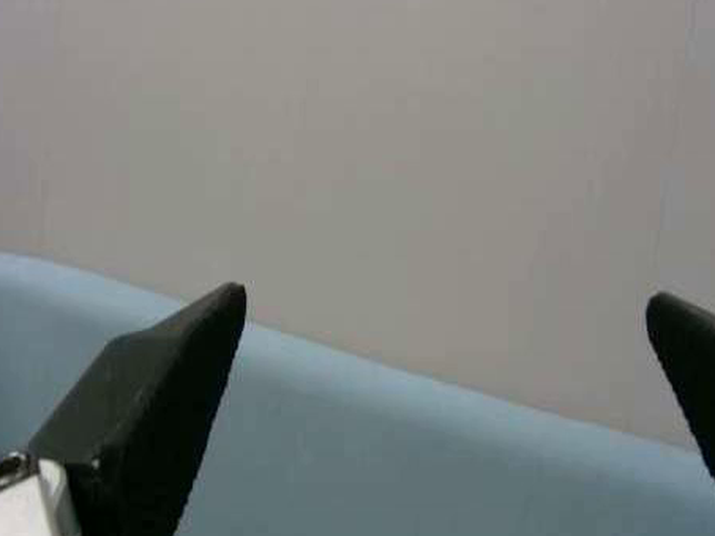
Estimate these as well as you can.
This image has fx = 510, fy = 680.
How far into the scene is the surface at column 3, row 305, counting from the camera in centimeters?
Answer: 50.7 centimeters
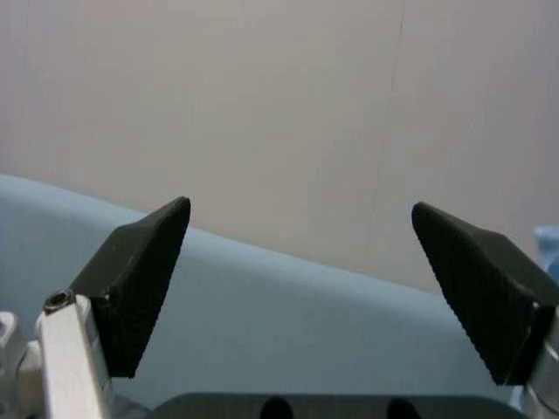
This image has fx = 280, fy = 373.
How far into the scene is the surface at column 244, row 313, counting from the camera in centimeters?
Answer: 37.9 centimeters
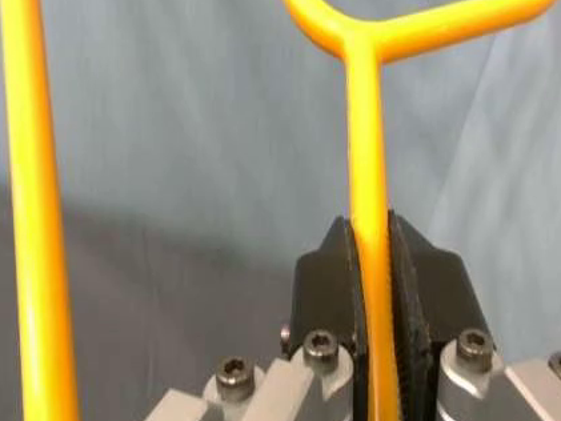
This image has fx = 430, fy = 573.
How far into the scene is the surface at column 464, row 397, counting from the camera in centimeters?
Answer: 7.9 centimeters
